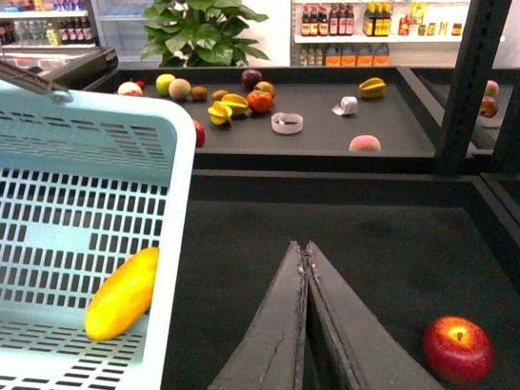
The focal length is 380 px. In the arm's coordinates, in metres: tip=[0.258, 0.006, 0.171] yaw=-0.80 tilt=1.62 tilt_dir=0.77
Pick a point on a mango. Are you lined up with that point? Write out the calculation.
Mango: at (124, 296)
Where the gripper would land if lowered straight down: below the picture
Offset right in the picture ≈ -0.170 m
Offset up in the picture ≈ 0.228 m
Picture right, in the arm's axes = (cos(yaw), sin(yaw)) = (cos(-0.80), sin(-0.80)) = (0.697, -0.717)
Picture up, in the arm's axes = (-sin(yaw), cos(yaw)) = (0.717, 0.697)
Move = offset right × picture right + offset up × picture up = -0.170 × (0.697, -0.717) + 0.228 × (0.717, 0.697) = (0.045, 0.281) m
New position = tip + move = (0.258, 0.006) + (0.045, 0.281) = (0.303, 0.287) m
Length of the move = √(0.045² + 0.281²) = 0.285 m
Lined up (within 0.02 m)? 0.285 ≥ 0.02, so no
